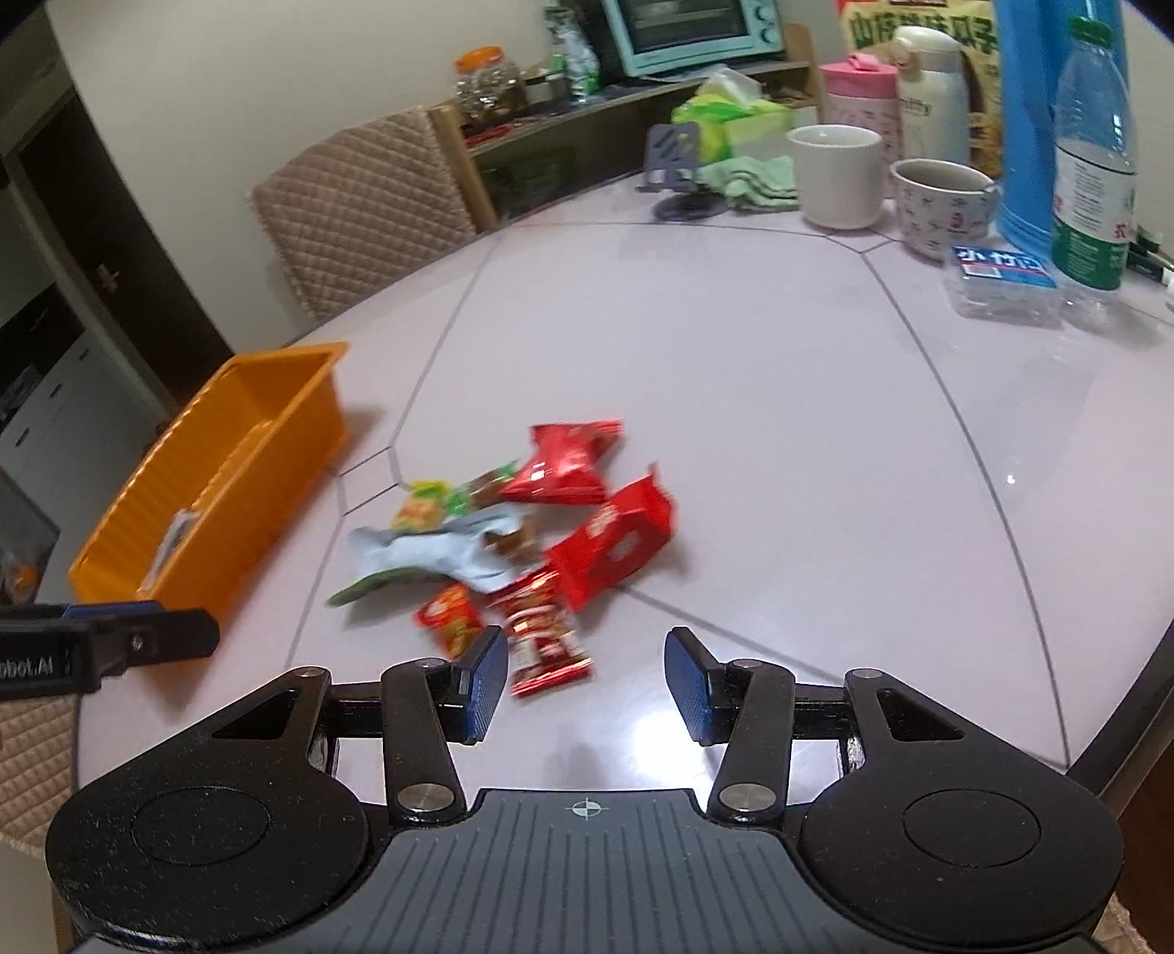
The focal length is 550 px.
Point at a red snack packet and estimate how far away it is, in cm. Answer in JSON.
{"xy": [629, 528], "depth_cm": 23.0}
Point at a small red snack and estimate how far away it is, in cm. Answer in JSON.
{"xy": [450, 614], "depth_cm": 24.0}
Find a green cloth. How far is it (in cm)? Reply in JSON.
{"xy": [752, 183], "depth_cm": 44.5}
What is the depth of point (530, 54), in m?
1.029
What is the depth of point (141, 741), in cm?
26.7
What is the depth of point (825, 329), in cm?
32.4
